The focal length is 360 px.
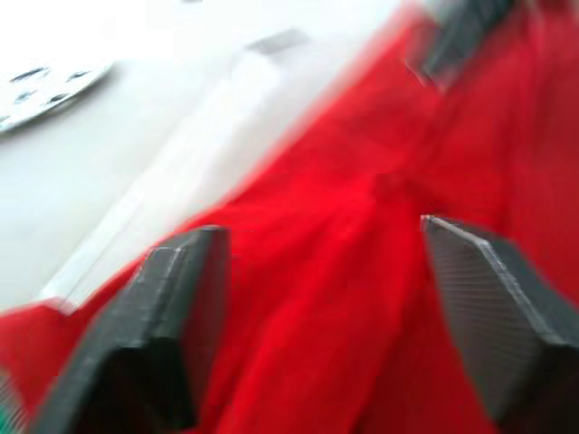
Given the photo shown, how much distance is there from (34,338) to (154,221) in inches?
4.65

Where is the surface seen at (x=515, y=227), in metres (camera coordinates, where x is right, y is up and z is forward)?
(0.096, -0.005, 0.151)

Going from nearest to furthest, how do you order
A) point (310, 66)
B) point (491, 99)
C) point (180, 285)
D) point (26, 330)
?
point (180, 285)
point (26, 330)
point (491, 99)
point (310, 66)

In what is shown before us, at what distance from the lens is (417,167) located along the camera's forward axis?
187mm

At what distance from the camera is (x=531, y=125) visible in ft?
0.624

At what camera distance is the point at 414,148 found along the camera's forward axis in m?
0.199

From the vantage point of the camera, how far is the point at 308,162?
216 mm

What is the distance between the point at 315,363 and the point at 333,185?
10.3 centimetres

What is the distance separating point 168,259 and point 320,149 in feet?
0.545

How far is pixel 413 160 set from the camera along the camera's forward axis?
0.192 meters

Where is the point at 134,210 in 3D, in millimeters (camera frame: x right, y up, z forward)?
(-107, 4, 244)

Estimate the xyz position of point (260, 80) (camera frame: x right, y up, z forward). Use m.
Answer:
(-0.030, 0.134, 0.352)

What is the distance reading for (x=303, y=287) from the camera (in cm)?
13.6

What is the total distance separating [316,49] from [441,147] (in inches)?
9.04

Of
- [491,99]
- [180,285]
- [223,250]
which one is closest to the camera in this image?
[180,285]

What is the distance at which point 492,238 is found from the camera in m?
0.074

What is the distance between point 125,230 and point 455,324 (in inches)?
8.19

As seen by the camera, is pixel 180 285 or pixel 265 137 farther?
pixel 265 137

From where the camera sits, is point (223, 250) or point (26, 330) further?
point (26, 330)

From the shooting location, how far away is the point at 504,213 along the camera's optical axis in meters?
0.157

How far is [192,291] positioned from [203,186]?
18.5cm

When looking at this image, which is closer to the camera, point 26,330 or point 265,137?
point 26,330

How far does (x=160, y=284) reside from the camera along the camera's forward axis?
0.205ft
